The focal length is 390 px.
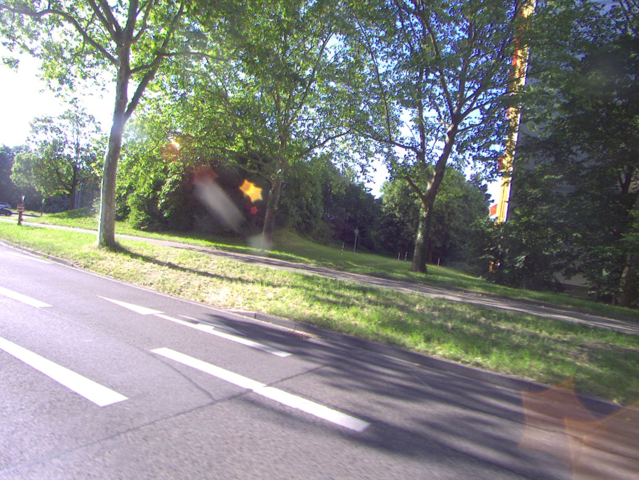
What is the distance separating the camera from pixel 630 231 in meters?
14.6

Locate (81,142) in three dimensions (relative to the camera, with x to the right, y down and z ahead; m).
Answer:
(-26.72, -10.51, 43.64)

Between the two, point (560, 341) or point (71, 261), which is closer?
point (560, 341)

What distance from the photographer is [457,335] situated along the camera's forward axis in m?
7.65

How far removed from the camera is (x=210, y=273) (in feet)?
41.4

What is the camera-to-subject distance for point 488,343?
23.9 feet

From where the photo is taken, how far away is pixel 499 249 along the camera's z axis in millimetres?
18340

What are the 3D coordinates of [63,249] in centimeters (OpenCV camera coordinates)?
(-962, 33, 1447)

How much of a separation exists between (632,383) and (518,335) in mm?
2239

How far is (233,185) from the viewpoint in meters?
29.7

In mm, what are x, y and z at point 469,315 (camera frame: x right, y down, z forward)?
(3437, 1680, 9149)

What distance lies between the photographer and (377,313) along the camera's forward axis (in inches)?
348

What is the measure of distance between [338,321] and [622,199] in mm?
13870

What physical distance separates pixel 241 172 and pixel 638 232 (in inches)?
909

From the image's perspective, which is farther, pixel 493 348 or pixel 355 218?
pixel 355 218

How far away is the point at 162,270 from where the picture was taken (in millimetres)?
12544

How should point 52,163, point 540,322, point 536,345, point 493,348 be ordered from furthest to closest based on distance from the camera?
1. point 52,163
2. point 540,322
3. point 536,345
4. point 493,348

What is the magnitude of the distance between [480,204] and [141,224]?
39.5 m

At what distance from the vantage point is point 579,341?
8.09 meters

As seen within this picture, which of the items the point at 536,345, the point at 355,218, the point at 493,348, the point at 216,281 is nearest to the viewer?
the point at 493,348

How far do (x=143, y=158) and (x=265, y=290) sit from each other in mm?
15599

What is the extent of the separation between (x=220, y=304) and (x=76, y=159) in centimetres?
4121

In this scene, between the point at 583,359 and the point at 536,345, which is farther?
the point at 536,345
